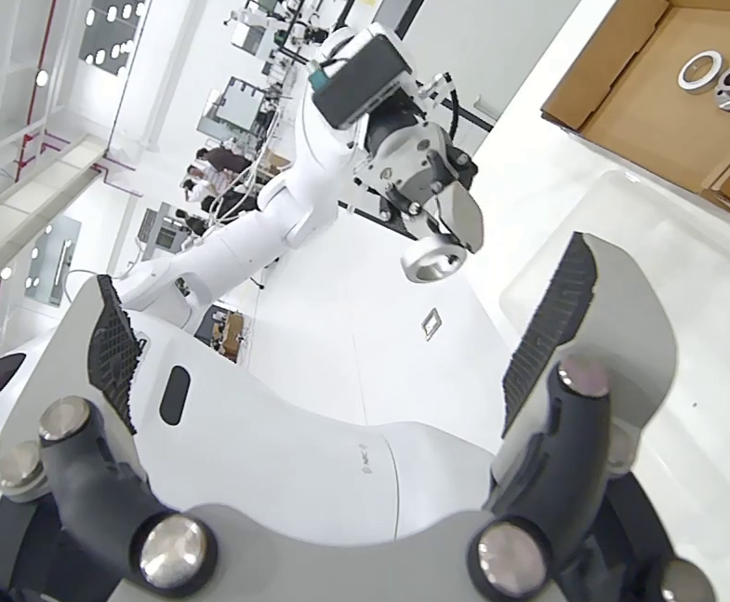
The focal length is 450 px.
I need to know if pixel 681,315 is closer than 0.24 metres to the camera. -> nope
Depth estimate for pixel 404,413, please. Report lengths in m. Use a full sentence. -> Measured from the camera, pixel 404,413 is 2.59 metres away.
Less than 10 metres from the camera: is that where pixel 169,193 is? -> yep
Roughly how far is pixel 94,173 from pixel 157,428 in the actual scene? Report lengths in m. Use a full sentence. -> Pixel 94,173 and pixel 157,428 sit about 6.39 metres from each other.
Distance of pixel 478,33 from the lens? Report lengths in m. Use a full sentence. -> The distance from the camera to pixel 478,33 comes out to 0.96 metres.
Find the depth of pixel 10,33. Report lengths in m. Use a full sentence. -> The distance from the camera to pixel 10,33 is 3.99 metres.
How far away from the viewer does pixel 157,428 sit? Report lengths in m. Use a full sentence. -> Relative to the camera, pixel 157,428 sits at a depth of 0.40 metres.
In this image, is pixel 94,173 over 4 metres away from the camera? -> yep
